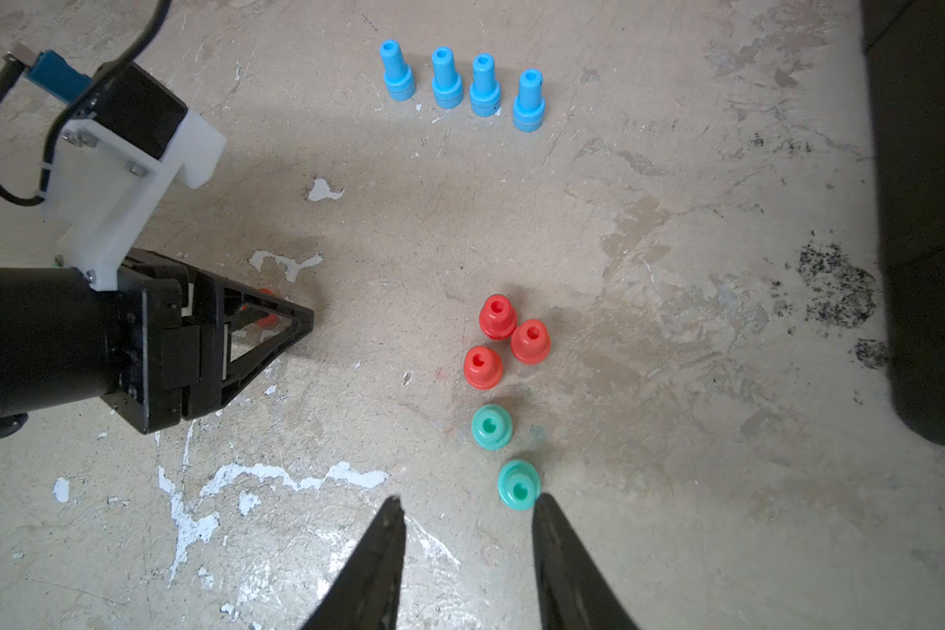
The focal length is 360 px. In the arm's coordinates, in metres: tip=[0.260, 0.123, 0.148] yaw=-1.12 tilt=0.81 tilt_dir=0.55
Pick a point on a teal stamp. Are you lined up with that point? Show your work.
Teal stamp: at (518, 484)
Where the gripper would land if lowered straight down: (488, 477)
Error right in the picture ≈ 0.018 m
Error up in the picture ≈ -0.001 m
Picture right, in the arm's axes = (cos(yaw), sin(yaw)) = (cos(-1.12), sin(-1.12)) = (0.436, -0.900)
Picture up, in the arm's axes = (-sin(yaw), cos(yaw)) = (0.900, 0.436)
Move = error right · picture right + error up · picture up = 0.018 · (0.436, -0.900) + (-0.001) · (0.900, 0.436) = (0.007, -0.017) m
New position = tip + move = (0.260, 0.123) + (0.007, -0.017) = (0.267, 0.106) m
Distance to move = √(0.007² + (-0.017)²) = 0.018 m
Lined up (within 0.02 m)? 0.018 < 0.02, so yes
